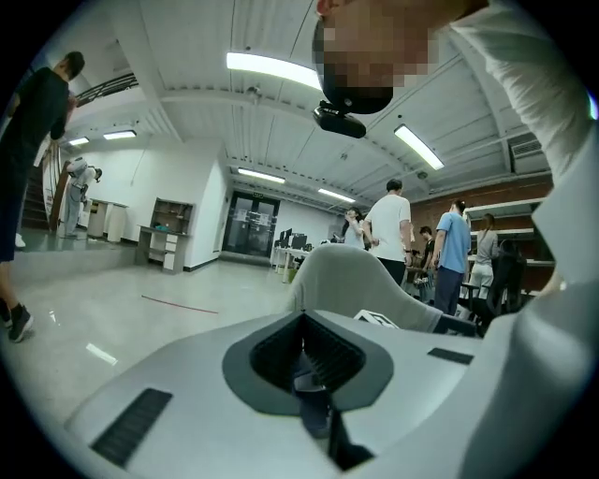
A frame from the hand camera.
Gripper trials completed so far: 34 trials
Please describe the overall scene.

A wide, fisheye-like view shows a bright indoor workspace with a glossy floor, white walls and long ceiling lights. Several people are standing around the room, some of them gathered near shelves on the right, while another person leans in close to the camera at the top. A pale, curved chair and a smooth, light-coloured surface with a dark opening occupy the foreground.

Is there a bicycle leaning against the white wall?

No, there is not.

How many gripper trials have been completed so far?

So far, 34 trials have been completed.

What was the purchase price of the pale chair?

The photo cannot show its price.

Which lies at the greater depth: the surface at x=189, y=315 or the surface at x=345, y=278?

That would be the surface at x=189, y=315.

